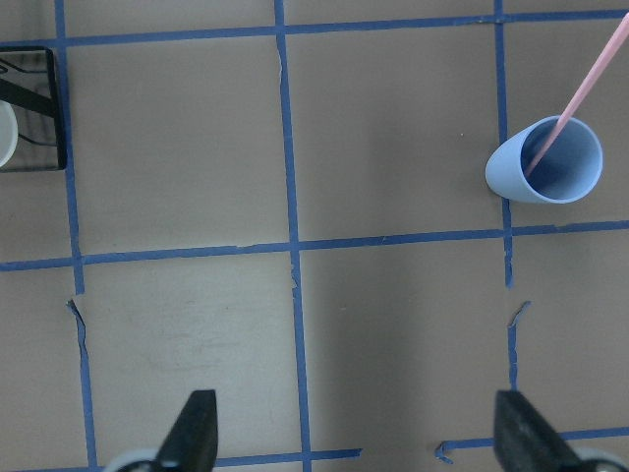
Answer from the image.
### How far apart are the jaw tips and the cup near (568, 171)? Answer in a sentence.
Distance from the claw tips to the cup near (568, 171) is estimated at 396 mm.

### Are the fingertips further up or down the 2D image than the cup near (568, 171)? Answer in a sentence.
In the 2D image, the fingertips appear further down.

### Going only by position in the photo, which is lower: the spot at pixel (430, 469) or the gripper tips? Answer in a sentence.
In the photo, the spot at pixel (430, 469) appears lower than the gripper tips.

